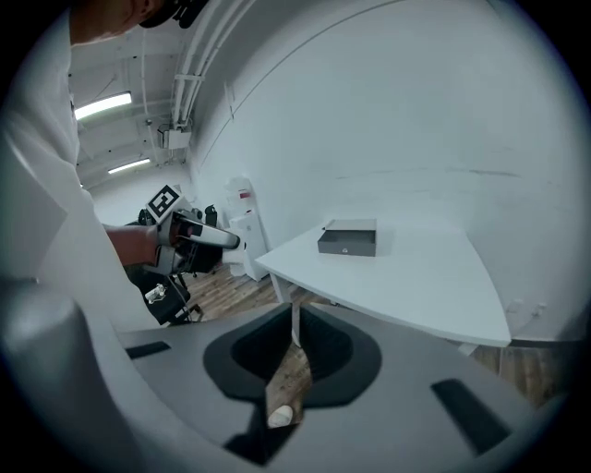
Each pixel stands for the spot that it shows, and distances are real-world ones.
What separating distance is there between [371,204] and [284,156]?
71.5 cm

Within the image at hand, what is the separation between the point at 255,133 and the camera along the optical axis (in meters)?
1.08

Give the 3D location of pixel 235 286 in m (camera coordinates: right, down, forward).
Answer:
(-0.753, 0.633, 1.603)

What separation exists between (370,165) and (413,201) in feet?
0.93

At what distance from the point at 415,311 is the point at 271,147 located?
1.29m

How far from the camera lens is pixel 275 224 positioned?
1.38 metres

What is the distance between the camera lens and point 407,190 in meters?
0.56

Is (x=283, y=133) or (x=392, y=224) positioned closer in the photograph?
(x=392, y=224)

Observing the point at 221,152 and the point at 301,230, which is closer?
the point at 301,230

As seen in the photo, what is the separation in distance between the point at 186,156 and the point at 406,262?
188.98 inches

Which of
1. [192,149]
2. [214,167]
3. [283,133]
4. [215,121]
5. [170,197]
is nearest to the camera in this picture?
[170,197]

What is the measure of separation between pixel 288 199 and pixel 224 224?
5.965ft

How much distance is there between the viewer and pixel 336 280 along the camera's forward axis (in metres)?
0.41

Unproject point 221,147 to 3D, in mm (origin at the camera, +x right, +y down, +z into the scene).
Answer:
(-1007, -1199, 1575)

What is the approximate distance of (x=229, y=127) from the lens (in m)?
1.29

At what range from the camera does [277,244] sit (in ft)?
4.84

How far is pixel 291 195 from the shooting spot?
1.09 m

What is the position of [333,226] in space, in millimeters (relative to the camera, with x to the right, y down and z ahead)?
(188, -45, 675)

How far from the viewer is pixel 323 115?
2.189ft

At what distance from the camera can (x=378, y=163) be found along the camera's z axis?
607 mm

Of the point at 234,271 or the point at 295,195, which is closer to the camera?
the point at 295,195

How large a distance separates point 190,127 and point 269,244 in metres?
2.68

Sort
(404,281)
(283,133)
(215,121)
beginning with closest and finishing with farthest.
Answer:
(404,281) < (283,133) < (215,121)
